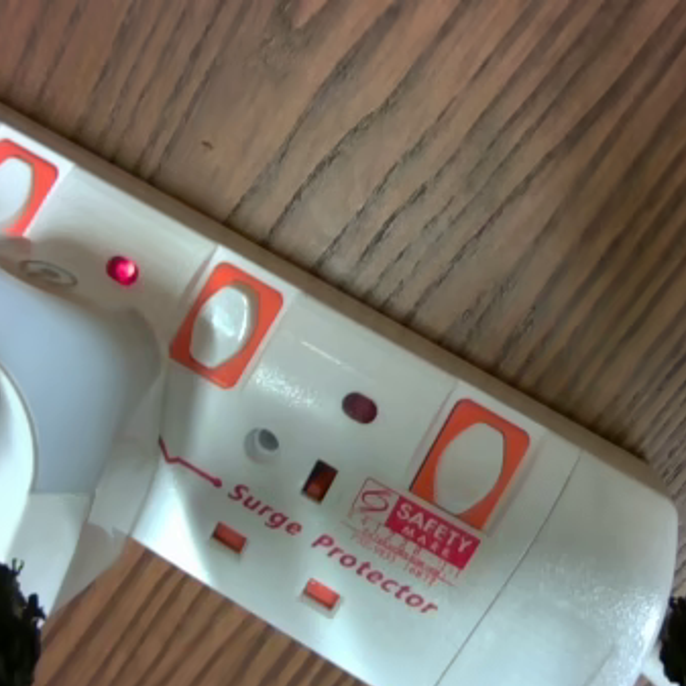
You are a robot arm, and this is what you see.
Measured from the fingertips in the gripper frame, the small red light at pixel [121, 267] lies 1.9 inches to the left, 1.3 inches up and 2.1 inches forward.
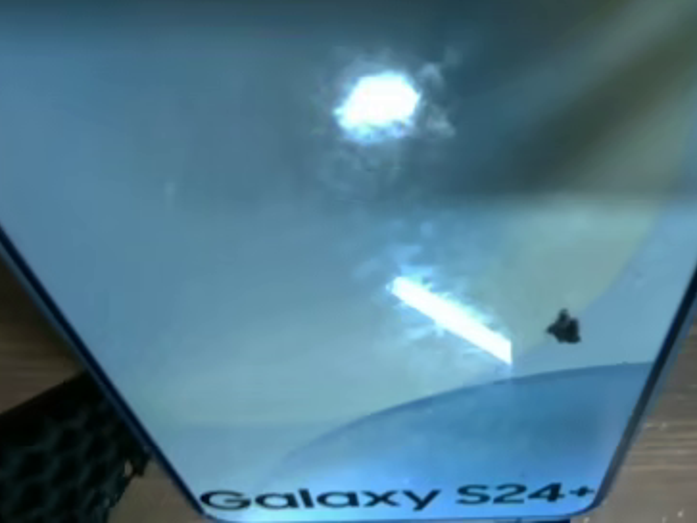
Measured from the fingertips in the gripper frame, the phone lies 0.3 inches to the left, 2.2 inches up and 0.8 inches back.
